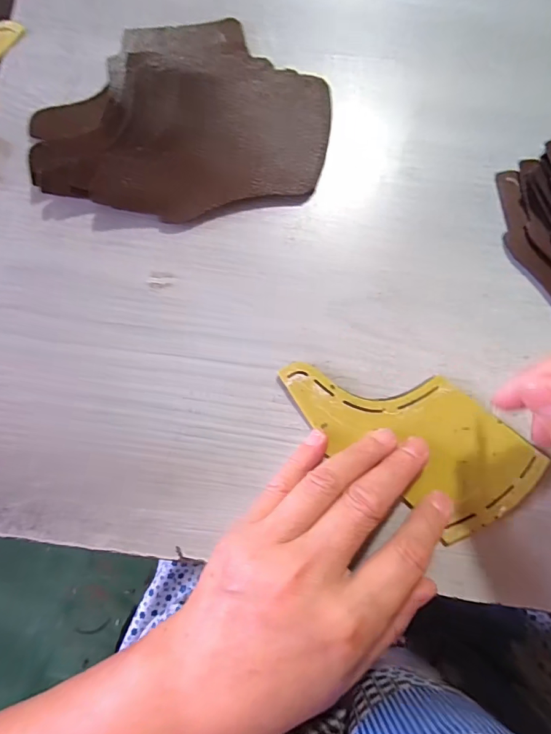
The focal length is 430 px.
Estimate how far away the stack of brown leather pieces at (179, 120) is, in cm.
25.3
